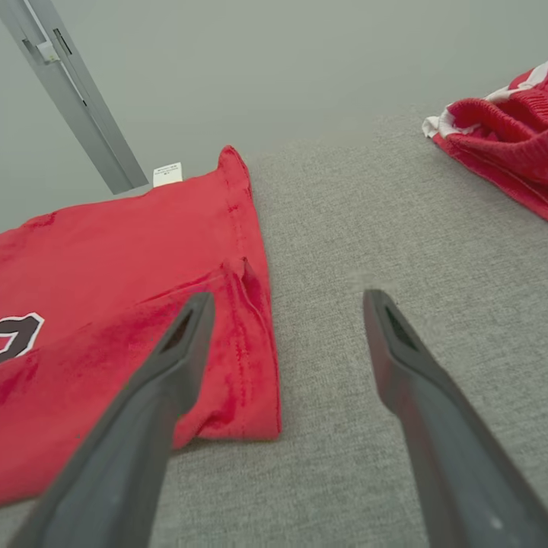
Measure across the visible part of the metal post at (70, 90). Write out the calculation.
Real size ≈ 7.3 cm
Edges: (53, 101), (91, 77)
Size in pixels = sqrt((91 - 53)^2 + (101 - 77)^2) = 45 px
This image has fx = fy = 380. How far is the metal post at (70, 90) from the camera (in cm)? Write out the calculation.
Depth = focal length * real size / size in pixels = 380 * 7.3 / 45 = 61.6 cm
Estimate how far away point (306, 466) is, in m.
0.134
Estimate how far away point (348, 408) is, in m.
0.145
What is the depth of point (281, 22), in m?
0.545
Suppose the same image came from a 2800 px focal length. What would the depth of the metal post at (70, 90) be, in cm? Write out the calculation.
Depth = focal length * real size / size in pixels = 2800 * 7.3 / 45 = 454.2 cm
